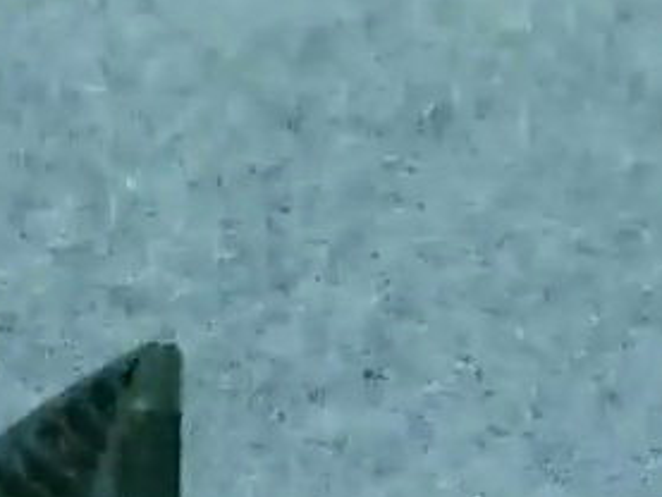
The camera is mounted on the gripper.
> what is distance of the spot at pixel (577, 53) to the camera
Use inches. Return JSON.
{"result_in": 9.0}
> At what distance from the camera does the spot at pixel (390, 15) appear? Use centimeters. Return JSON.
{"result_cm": 22.2}
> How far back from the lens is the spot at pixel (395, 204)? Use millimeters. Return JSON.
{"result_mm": 221}
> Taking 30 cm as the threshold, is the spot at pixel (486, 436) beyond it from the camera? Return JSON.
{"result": false}
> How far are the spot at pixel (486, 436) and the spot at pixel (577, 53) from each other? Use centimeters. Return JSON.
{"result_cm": 8.2}
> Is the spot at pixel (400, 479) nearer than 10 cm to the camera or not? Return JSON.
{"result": false}
